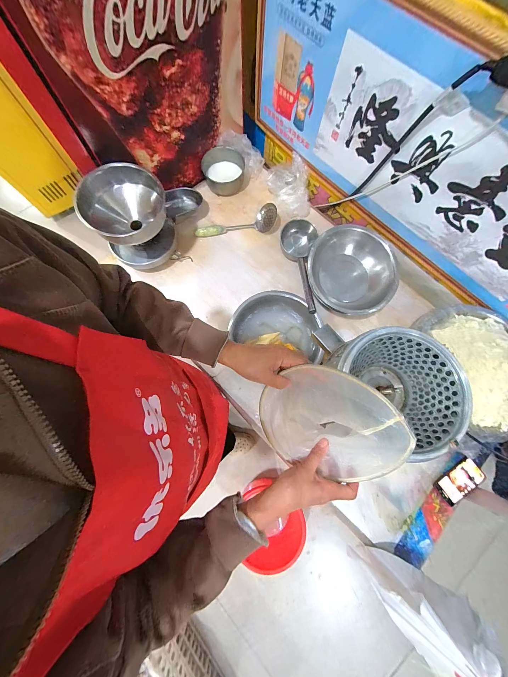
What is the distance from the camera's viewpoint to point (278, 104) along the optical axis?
89.1 centimetres

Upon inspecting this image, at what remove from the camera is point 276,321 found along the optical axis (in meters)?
0.918

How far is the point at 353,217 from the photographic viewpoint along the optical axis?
38.44 inches

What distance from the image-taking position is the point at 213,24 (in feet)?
2.226

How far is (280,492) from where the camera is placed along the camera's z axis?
1.136 feet

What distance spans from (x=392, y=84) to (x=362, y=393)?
0.814m

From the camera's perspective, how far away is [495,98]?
0.521 metres

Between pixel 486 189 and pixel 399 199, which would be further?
pixel 399 199

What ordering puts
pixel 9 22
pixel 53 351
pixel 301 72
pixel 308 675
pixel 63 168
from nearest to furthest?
pixel 53 351 → pixel 9 22 → pixel 301 72 → pixel 308 675 → pixel 63 168

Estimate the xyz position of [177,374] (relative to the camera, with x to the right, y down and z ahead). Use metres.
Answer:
(-0.131, 0.062, 0.416)

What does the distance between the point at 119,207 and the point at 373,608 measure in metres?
1.915

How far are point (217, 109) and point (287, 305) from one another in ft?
2.423

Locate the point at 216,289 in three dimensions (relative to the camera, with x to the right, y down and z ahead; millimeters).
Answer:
(-145, -194, 956)

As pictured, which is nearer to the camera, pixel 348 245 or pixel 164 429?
pixel 164 429

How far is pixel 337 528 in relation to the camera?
1.125 m

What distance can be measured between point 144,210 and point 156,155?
208mm

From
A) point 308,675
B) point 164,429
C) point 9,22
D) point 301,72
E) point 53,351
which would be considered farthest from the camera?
point 308,675

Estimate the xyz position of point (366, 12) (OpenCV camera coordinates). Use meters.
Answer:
(0.265, -0.766, 0.570)

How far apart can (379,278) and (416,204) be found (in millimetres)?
249

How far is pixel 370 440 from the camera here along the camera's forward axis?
1.156 feet

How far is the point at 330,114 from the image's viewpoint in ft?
2.545

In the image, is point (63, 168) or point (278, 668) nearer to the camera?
point (278, 668)

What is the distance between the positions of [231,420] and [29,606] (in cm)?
127.1
